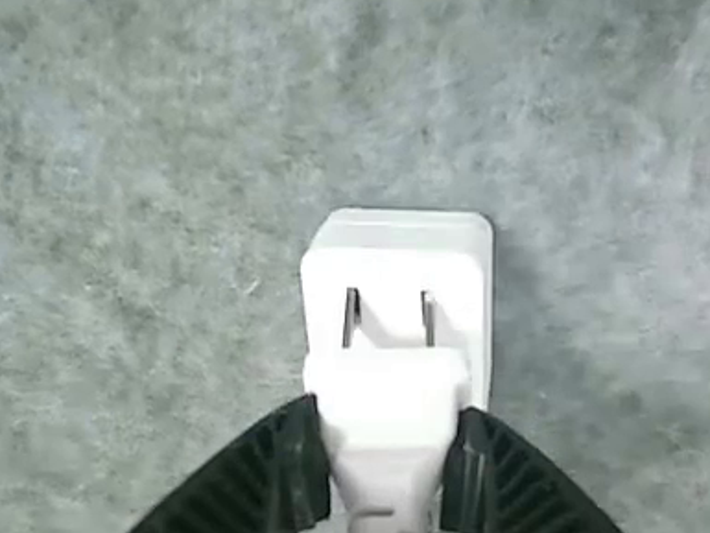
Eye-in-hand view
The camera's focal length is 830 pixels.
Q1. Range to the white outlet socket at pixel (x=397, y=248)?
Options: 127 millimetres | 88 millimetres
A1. 127 millimetres

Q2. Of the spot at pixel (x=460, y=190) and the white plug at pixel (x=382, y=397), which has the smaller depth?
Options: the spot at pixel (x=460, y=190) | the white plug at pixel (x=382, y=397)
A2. the white plug at pixel (x=382, y=397)

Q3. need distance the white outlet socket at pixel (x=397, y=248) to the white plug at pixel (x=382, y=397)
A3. 23 millimetres.

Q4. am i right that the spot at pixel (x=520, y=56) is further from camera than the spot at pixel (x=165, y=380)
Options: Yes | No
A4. No

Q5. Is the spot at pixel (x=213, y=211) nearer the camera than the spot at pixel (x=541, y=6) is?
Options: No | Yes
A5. No

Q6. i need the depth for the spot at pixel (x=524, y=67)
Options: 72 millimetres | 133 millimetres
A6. 133 millimetres

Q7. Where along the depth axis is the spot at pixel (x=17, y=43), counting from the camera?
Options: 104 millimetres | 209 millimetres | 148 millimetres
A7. 148 millimetres

